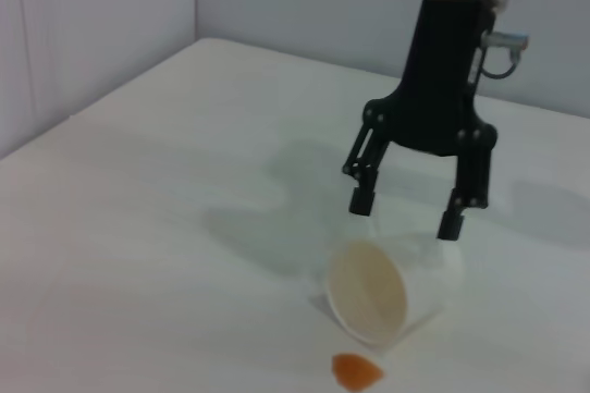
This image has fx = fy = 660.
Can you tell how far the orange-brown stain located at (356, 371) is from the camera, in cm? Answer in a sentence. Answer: The range from the camera to the orange-brown stain located at (356, 371) is 42.0cm.
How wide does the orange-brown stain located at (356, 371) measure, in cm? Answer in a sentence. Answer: The estimated width of the orange-brown stain located at (356, 371) is 3.2cm.
